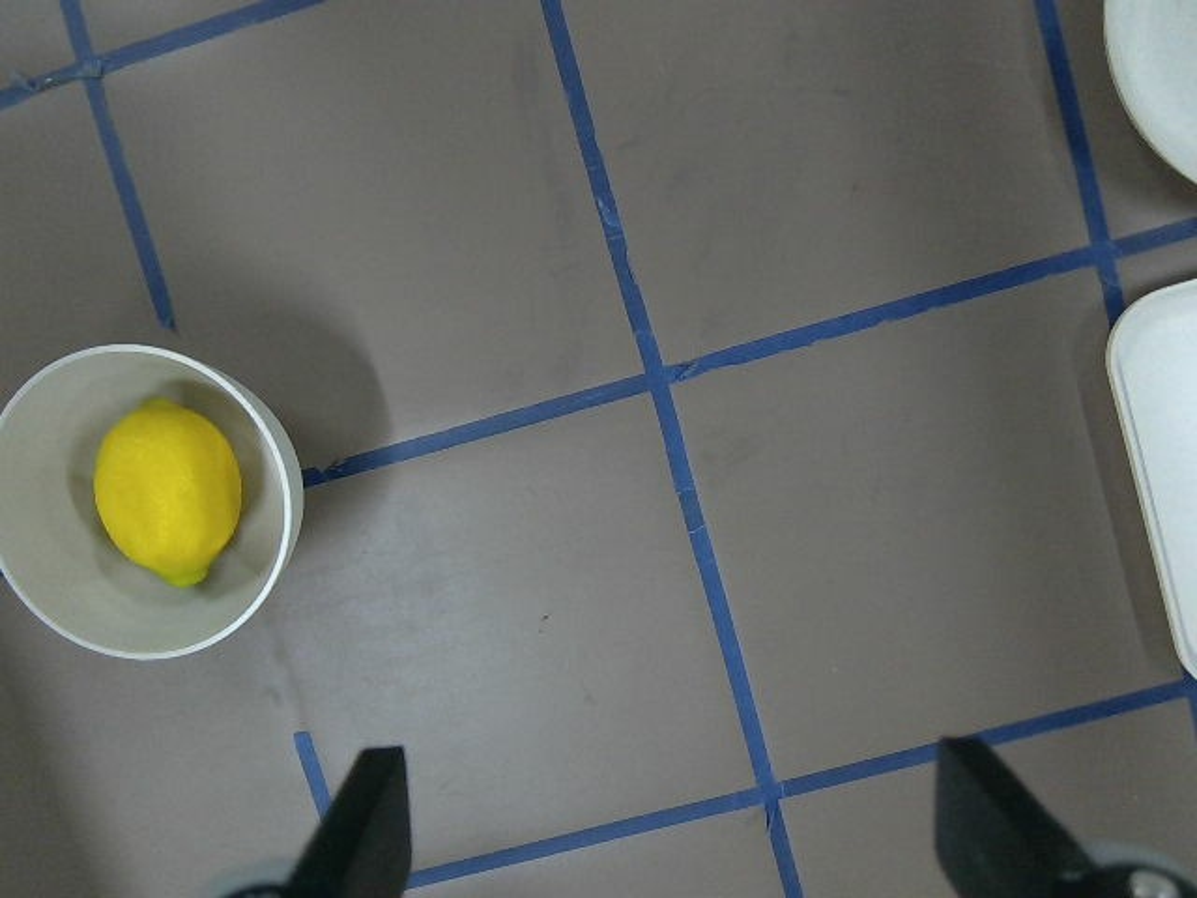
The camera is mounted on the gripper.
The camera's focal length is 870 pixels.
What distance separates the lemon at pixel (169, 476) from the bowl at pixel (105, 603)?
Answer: Approximately 7.9 cm.
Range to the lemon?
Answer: Depth: 42.2 cm.
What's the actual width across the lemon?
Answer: Around 7.4 cm, I'd say.
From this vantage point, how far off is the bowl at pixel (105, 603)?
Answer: Its depth is about 44.0 cm.
